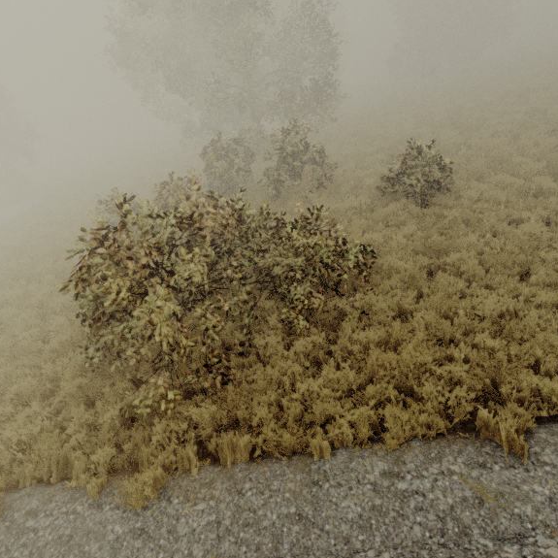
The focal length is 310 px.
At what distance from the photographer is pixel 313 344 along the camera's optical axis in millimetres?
6248

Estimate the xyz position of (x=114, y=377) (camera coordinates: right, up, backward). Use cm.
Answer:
(-353, -212, -656)

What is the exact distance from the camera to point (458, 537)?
3258 mm

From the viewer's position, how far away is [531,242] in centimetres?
700

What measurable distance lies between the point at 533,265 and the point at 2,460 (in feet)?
35.1

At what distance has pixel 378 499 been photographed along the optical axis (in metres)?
3.66

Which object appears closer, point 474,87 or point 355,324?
point 355,324

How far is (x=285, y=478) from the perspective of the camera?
4072 millimetres

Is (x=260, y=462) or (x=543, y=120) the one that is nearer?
(x=260, y=462)

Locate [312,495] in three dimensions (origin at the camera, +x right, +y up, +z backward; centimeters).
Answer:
(41, -266, -383)

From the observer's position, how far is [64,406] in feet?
21.2

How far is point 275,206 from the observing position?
13.6m

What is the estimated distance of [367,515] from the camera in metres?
3.55

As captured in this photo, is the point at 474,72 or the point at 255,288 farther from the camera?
the point at 474,72

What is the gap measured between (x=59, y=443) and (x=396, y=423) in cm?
555

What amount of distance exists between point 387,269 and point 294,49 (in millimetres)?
20380

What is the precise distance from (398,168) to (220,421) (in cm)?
912

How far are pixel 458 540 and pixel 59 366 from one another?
7.66 meters

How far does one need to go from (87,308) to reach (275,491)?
4665mm

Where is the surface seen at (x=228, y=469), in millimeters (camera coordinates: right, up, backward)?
(-726, -2726, -4442)

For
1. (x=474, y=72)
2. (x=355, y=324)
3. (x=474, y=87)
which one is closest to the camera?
(x=355, y=324)

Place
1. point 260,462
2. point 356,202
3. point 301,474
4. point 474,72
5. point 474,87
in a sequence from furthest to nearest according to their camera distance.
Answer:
point 474,72
point 474,87
point 356,202
point 260,462
point 301,474
